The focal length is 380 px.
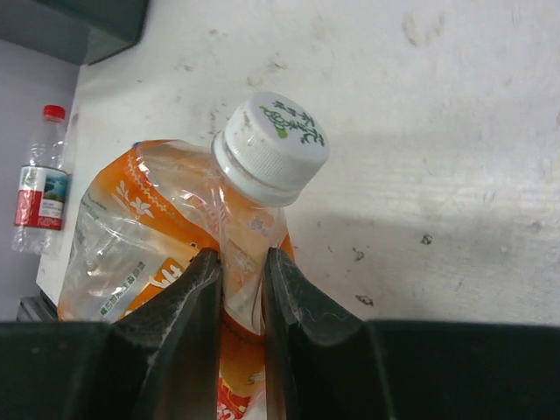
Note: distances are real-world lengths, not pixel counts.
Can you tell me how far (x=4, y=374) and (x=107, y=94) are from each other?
552 mm

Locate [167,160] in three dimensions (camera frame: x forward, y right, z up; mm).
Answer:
(145, -44, 19)

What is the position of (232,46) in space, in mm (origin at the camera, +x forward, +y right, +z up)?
(320, -41, 139)

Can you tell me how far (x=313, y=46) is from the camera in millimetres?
256

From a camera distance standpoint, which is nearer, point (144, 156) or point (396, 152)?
point (144, 156)

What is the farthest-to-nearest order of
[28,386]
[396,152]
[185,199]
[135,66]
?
[135,66] → [396,152] → [185,199] → [28,386]

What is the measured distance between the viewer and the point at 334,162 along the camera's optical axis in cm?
23.0

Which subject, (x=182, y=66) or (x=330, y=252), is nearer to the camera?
(x=330, y=252)

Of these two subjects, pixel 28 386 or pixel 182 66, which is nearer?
pixel 28 386

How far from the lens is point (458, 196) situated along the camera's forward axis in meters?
0.179

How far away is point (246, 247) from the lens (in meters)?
0.131

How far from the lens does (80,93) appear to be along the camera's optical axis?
593 millimetres

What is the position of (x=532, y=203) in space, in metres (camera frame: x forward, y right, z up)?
(0.160, 0.102, 0.003)

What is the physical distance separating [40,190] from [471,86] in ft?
1.811

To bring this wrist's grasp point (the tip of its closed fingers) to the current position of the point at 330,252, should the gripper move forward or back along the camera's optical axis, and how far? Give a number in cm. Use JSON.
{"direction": "forward", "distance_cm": 7.3}

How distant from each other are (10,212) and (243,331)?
2.108 ft

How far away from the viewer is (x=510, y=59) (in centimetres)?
17.4

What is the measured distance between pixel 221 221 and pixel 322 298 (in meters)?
0.052

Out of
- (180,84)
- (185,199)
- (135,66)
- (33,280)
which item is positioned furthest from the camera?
(33,280)

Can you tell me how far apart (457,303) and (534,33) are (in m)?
0.120

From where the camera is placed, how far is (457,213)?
17.9 cm

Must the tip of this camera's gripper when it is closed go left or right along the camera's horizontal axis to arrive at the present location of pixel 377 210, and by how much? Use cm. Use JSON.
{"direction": "right", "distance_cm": 6.6}

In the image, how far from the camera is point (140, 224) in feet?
0.494

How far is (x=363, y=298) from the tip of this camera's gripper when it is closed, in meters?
0.084

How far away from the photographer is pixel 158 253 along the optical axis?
0.148 meters

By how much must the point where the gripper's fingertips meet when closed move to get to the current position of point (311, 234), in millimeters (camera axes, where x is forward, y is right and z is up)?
(84, 33, 3)

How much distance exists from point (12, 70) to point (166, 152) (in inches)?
23.90
